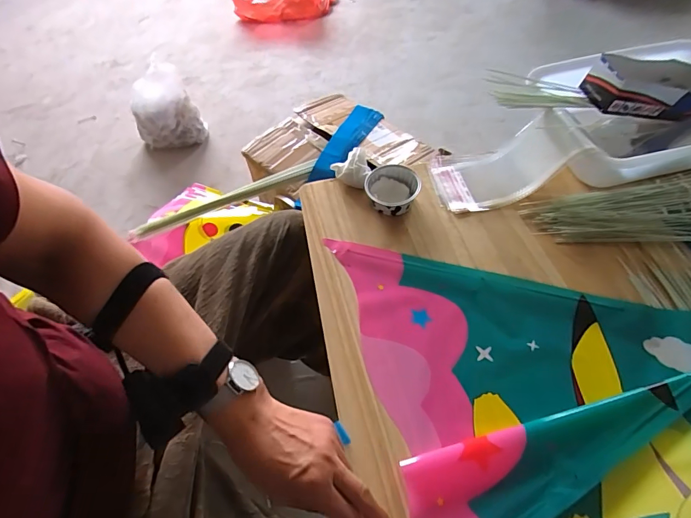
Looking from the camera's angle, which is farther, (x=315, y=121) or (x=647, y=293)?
(x=315, y=121)

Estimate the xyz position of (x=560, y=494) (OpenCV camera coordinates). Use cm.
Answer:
(20.9, 22.9, 40.4)

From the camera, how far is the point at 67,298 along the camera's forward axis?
1.181 feet

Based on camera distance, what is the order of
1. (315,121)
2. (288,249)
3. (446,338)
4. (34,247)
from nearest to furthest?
1. (34,247)
2. (446,338)
3. (288,249)
4. (315,121)

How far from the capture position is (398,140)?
41.90 inches

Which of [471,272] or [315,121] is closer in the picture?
[471,272]

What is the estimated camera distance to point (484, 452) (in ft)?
1.386

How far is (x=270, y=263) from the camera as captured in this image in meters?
0.626

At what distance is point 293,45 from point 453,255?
193.5cm

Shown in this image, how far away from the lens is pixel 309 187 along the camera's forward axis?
66.9 centimetres

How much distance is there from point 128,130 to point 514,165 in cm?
160.3

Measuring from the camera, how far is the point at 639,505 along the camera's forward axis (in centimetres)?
39.6

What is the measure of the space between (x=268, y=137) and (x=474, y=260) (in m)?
0.675

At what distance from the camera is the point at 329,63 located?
1.943 metres

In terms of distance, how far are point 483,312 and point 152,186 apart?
131.6cm

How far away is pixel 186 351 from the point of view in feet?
1.180

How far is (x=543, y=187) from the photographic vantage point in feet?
2.101

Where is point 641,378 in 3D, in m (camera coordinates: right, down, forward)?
(0.344, 0.138, 0.482)

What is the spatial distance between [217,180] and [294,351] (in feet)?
3.280

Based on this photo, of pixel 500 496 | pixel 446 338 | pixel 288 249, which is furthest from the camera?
pixel 288 249

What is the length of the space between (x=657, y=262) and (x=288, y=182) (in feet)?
2.295

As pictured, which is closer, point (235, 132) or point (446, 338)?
point (446, 338)

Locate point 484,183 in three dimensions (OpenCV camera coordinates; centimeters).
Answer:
(21.9, -11.8, 65.3)
